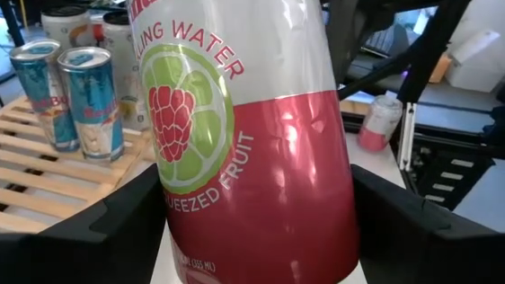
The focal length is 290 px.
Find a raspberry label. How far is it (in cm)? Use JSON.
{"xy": [190, 107], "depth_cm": 7.4}
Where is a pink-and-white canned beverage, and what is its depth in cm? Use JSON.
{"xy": [232, 54], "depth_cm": 7.0}
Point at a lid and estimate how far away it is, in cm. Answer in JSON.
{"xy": [40, 48], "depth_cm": 31.2}
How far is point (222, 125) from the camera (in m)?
0.07
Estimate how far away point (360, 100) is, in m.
0.88
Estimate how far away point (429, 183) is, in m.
0.76
